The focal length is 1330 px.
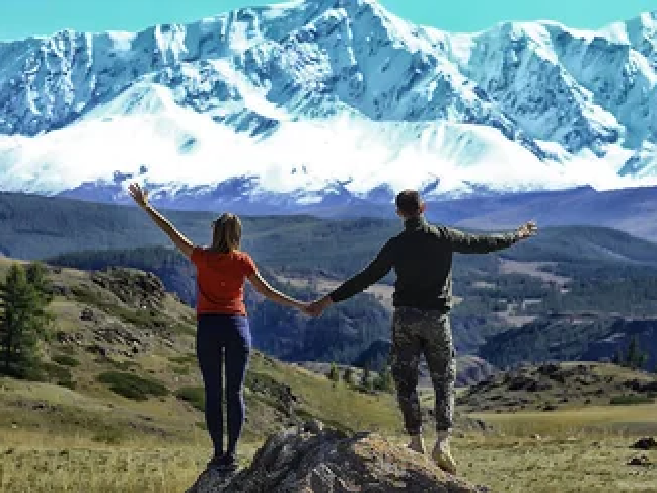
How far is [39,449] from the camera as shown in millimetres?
32042

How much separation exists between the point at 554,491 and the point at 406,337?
4961 millimetres

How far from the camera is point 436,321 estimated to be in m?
19.4

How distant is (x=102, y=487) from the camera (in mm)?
21896

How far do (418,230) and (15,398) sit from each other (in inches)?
2124

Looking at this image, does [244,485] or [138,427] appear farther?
[138,427]

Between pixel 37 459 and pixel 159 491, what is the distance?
7855mm

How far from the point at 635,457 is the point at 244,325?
48.8ft

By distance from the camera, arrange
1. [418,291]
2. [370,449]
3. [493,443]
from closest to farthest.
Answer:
[370,449]
[418,291]
[493,443]

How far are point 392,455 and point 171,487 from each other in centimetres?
646

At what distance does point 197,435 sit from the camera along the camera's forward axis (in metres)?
72.8

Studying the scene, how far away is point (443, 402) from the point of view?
19.9 meters

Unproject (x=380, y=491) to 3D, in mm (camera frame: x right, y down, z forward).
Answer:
(615, 2919, 15788)

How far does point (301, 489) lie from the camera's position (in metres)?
15.6

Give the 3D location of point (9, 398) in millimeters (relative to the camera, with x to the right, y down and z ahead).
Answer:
(-16825, 8014, 69963)

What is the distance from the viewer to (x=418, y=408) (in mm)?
19795

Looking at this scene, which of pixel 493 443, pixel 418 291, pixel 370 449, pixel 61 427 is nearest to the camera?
pixel 370 449

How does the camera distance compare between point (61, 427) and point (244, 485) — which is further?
point (61, 427)

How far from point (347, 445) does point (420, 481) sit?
990 mm

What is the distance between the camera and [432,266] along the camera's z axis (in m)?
19.4

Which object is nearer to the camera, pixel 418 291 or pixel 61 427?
pixel 418 291

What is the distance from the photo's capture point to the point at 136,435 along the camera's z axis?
64.8 m

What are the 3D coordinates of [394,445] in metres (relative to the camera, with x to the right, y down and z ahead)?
(0.83, 2.50, 16.72)
